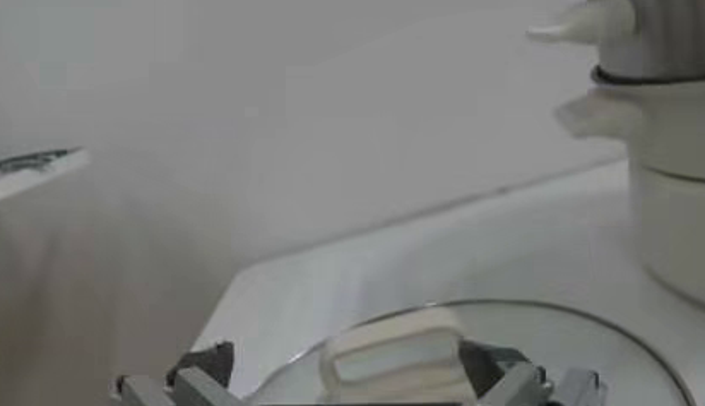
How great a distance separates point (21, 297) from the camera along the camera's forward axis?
791 millimetres

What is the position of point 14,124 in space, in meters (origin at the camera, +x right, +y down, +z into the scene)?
(-0.449, -0.104, 0.718)

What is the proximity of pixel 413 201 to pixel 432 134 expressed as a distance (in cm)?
8.6

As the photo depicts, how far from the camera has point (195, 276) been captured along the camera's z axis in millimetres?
760

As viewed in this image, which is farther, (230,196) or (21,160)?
(230,196)

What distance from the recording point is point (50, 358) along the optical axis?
2.677 ft

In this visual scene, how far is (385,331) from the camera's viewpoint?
0.318m

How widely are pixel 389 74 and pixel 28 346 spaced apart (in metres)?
0.664

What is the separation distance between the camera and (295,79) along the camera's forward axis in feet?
2.225

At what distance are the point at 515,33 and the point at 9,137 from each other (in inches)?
25.77

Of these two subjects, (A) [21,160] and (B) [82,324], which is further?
(B) [82,324]

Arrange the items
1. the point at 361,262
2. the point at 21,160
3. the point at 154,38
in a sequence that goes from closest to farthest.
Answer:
the point at 21,160, the point at 361,262, the point at 154,38

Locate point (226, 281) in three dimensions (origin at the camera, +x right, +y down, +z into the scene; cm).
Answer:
(-17.4, 10.8, 76.0)

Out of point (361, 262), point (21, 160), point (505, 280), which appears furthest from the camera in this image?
point (361, 262)

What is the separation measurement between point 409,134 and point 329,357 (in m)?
0.417

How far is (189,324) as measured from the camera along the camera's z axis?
0.782m

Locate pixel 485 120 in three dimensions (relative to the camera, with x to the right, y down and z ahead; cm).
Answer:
(15.5, -9.6, 67.6)

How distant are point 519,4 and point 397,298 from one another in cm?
36.1

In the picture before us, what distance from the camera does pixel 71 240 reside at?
76.0 cm

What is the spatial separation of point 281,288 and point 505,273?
249 mm

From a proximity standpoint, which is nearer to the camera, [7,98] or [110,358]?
[7,98]

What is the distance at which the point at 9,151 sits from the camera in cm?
72.9

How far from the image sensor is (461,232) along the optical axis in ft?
2.016
